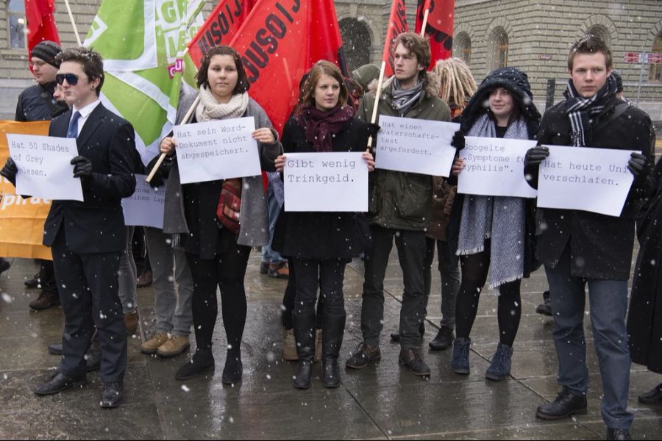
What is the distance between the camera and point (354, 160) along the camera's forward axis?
428 cm

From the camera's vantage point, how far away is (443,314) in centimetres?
526

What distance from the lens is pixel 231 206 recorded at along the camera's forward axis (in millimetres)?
4305

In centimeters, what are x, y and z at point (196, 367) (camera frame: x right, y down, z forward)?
(-84, 92, 449)

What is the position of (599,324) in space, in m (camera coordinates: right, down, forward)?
(1.39, 0.54, 3.72)

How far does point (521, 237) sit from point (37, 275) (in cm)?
454

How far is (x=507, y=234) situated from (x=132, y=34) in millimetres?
2961

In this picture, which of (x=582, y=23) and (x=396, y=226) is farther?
(x=582, y=23)

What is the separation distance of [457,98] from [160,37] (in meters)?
2.19

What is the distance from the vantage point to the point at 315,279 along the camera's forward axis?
4.41m

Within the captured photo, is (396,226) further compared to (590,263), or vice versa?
(396,226)

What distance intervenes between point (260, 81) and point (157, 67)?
80cm

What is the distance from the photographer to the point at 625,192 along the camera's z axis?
3635 millimetres

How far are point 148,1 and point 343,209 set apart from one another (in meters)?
2.26

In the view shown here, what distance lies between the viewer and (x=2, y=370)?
4.55 metres

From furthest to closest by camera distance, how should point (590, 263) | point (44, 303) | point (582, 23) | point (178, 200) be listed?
point (582, 23) > point (44, 303) > point (178, 200) > point (590, 263)

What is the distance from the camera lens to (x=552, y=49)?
33688mm

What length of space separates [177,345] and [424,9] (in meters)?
2.95

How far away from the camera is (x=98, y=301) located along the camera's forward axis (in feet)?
13.4

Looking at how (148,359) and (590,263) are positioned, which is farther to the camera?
(148,359)

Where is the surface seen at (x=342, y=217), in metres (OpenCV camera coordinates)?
(0.07, -0.02, 4.40)

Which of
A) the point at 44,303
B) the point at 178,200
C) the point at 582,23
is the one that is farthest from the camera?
the point at 582,23

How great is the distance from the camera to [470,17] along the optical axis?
127 feet
